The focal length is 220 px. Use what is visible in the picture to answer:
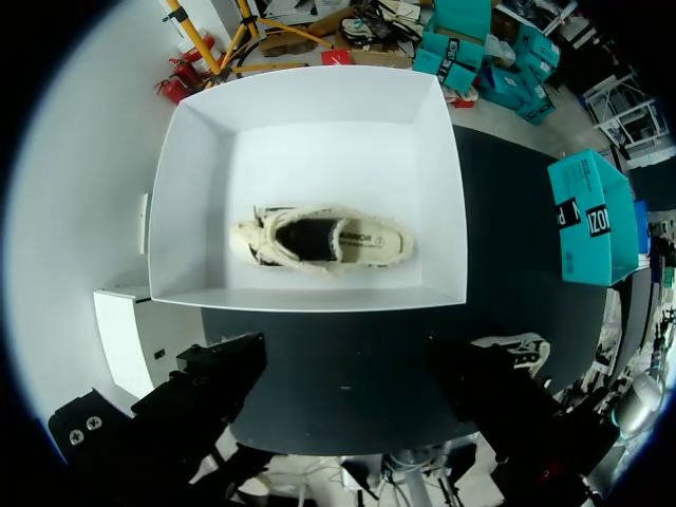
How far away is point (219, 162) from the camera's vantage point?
0.340 metres

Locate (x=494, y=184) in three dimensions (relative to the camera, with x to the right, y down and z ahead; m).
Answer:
(0.293, -0.146, 0.344)

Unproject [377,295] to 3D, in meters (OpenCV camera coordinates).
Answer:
(0.043, 0.046, 0.283)

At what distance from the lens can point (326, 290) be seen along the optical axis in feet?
1.078

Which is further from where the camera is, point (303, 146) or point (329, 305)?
point (303, 146)

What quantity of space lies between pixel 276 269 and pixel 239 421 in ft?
1.163

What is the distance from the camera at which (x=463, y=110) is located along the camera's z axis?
0.799 metres

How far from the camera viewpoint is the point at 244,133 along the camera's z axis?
340 mm

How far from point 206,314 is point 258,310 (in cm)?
22.8

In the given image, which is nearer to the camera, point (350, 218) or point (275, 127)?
point (350, 218)

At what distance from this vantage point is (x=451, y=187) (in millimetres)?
224

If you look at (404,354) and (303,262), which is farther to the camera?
(404,354)

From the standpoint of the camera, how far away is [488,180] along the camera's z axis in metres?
0.344

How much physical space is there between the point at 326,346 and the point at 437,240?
0.237m

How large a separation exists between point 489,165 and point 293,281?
1.405 feet

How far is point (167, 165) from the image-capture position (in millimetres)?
224

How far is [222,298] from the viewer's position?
0.249 m
